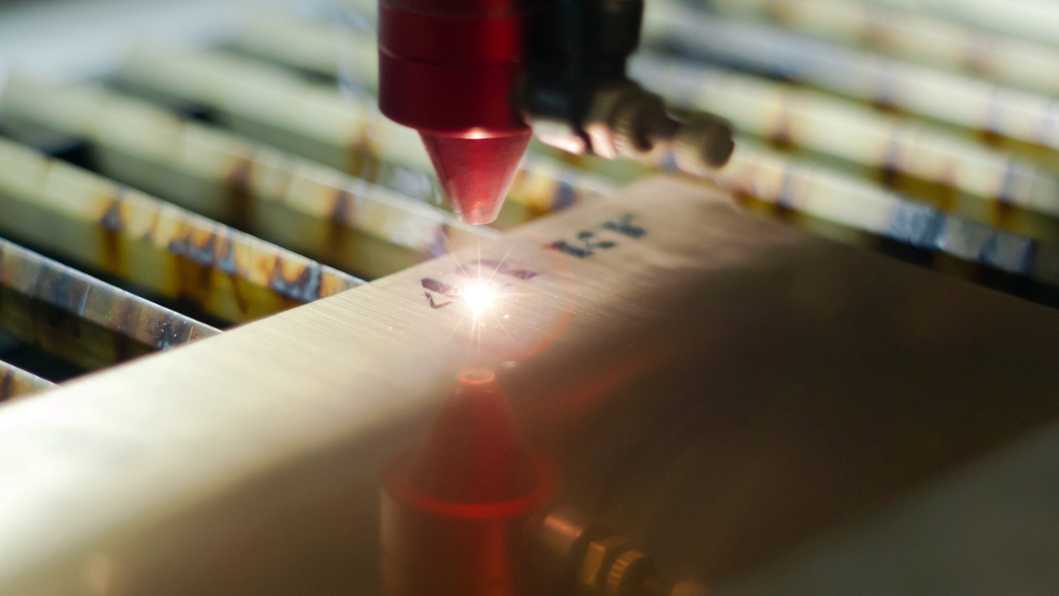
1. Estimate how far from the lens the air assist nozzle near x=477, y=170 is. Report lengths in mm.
334 mm
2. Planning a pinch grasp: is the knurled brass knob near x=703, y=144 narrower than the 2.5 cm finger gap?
yes
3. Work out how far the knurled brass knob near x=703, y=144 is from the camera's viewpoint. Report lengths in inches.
12.1 in
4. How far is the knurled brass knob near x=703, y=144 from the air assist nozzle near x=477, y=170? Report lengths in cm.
4.8 cm
